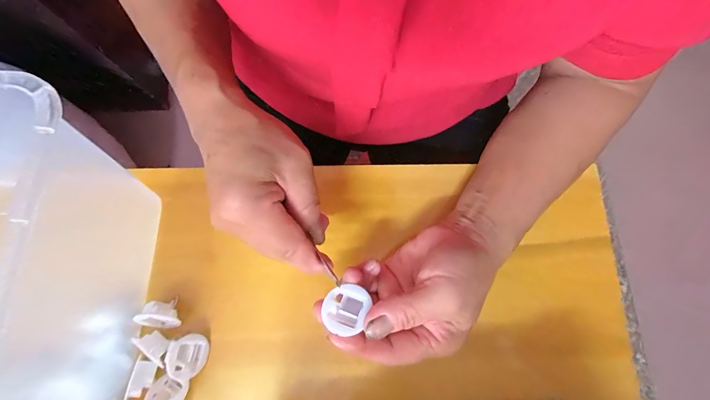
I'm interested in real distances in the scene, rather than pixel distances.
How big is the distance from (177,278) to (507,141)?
1.015 ft

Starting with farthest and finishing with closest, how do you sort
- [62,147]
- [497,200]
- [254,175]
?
[62,147] > [497,200] > [254,175]

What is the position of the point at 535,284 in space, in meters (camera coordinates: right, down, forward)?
(0.166, 0.077, 0.289)

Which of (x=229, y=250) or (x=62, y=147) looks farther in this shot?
(x=62, y=147)

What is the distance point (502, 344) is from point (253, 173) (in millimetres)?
259

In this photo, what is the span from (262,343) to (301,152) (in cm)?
17.9

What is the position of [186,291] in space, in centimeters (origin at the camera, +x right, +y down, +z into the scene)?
(-14.5, 7.9, 27.1)

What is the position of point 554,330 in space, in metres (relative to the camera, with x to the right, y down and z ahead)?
(0.175, 0.114, 0.275)

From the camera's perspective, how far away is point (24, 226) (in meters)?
0.32

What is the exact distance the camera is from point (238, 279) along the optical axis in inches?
11.22

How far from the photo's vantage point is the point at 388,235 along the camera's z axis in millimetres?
287

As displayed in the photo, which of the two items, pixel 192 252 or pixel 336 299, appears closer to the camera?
pixel 336 299

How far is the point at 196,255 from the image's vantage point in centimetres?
27.8

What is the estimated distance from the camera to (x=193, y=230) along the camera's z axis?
0.28 metres

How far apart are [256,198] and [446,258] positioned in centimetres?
12.4

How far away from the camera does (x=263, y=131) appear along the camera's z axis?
185 millimetres

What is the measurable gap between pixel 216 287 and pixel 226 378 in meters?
0.07

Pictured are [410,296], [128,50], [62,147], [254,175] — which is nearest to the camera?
[254,175]

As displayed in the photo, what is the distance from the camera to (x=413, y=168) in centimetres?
30.1

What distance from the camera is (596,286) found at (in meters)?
0.28

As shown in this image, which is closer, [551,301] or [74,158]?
[551,301]

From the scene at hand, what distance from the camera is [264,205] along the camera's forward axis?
175 mm

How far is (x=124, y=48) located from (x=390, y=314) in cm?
80.9
